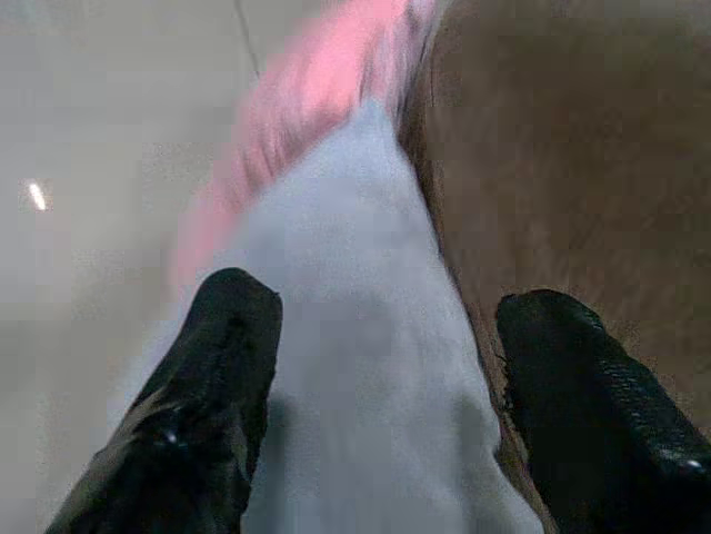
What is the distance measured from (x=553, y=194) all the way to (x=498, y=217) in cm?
2.7

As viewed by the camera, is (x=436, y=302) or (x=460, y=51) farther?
(x=460, y=51)

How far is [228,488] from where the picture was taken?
6.5 cm

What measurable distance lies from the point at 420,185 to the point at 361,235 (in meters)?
0.070

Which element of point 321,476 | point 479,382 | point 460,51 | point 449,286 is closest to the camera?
point 321,476

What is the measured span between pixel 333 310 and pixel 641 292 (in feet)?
0.403

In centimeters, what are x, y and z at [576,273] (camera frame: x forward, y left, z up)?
(18.9, -9.2, -0.4)

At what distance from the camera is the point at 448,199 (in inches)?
9.55

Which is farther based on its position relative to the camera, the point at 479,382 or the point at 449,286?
the point at 449,286

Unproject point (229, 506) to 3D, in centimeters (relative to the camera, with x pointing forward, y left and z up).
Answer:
(6.5, 1.8, -3.5)

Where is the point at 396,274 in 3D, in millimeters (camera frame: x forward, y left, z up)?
(188, -16, -5)

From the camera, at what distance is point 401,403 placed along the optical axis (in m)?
0.137

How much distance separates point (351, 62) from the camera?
0.311 m

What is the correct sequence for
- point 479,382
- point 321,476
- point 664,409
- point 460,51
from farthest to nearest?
point 460,51
point 479,382
point 321,476
point 664,409

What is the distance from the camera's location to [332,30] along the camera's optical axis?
1.077 feet

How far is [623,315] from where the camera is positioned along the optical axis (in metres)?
0.178

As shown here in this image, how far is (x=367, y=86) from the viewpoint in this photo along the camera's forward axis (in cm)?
30.7

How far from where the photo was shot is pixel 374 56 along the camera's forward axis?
32.5 centimetres

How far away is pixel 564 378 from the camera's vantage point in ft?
0.244

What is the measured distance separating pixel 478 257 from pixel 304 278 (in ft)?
0.284

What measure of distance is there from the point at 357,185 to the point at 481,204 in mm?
65

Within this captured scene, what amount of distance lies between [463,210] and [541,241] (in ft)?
0.148

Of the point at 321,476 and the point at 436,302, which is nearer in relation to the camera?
the point at 321,476
